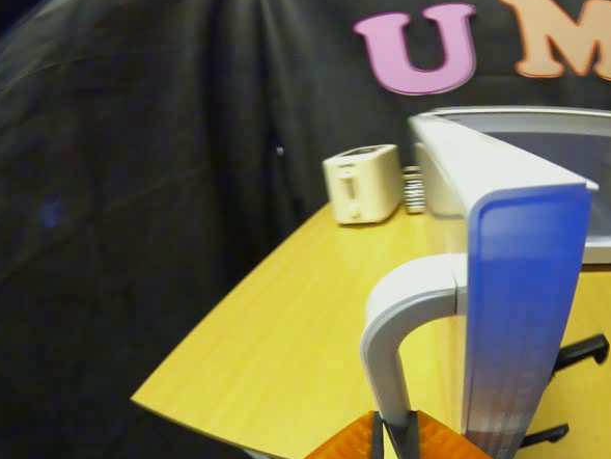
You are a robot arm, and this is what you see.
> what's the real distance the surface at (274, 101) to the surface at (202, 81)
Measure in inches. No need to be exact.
approx 10 inches
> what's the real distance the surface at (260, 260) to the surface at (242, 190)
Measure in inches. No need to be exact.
approx 9 inches
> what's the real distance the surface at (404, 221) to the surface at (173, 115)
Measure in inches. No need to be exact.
approx 23 inches
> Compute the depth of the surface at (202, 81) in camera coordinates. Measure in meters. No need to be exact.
Estimated at 0.71 meters.
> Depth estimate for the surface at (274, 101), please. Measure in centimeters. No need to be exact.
Around 89 centimeters.
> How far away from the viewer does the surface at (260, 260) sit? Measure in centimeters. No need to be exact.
The camera is 90 centimeters from the surface at (260, 260).
